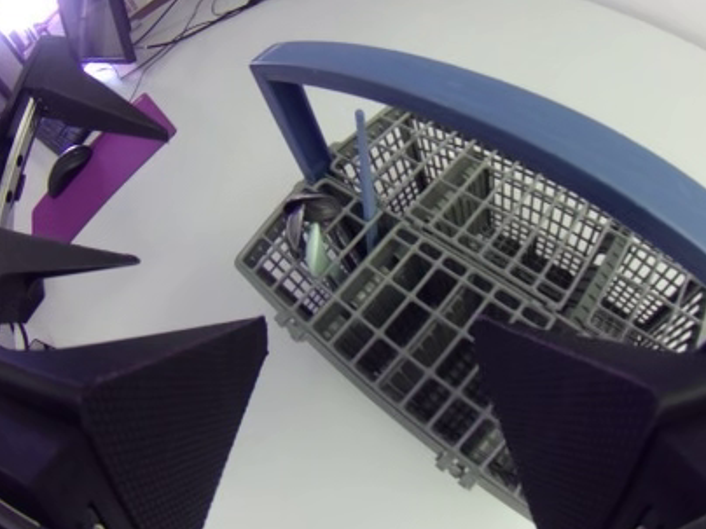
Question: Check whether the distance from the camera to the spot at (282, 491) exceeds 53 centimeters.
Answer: no

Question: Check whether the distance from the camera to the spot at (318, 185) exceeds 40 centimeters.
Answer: no

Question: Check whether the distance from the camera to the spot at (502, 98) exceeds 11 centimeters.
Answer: no

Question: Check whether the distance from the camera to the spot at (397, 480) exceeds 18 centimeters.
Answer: yes

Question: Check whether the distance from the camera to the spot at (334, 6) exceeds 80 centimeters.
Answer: no

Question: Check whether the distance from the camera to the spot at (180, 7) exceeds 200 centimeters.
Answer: no

